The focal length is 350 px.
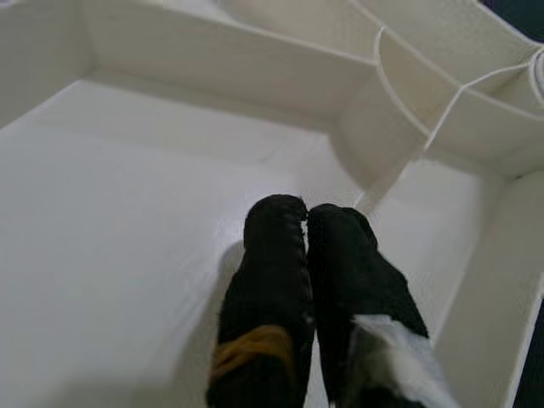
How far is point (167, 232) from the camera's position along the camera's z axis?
120 millimetres

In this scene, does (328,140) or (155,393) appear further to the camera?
(328,140)

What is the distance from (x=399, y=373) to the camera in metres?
0.060

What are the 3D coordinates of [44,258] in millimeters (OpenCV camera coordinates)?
(-74, 19, 110)

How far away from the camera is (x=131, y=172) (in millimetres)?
127

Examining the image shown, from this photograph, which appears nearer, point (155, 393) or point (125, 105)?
point (155, 393)

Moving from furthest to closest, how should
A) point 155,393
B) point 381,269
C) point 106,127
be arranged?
point 106,127
point 155,393
point 381,269

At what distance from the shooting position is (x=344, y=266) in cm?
6.6

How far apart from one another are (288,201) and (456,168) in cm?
12.1

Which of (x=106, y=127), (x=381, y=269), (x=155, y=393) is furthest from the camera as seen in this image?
(x=106, y=127)

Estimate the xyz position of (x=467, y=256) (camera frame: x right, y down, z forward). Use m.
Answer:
(0.083, 0.024, 0.149)

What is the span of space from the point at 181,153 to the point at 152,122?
0.019 m

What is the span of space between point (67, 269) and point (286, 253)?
81 millimetres

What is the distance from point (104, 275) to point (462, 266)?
138mm

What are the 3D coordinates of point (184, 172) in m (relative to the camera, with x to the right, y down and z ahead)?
(-0.035, -0.011, 0.134)

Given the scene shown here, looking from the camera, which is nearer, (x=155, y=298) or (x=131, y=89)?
(x=155, y=298)

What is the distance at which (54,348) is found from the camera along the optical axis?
0.322 feet

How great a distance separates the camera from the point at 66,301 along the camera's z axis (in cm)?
10.5

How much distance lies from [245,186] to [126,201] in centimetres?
4.4

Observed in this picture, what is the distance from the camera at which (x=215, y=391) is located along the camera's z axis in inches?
2.43

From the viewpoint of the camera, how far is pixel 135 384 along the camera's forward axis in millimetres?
97

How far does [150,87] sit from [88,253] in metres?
0.079

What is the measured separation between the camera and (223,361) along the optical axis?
64 millimetres
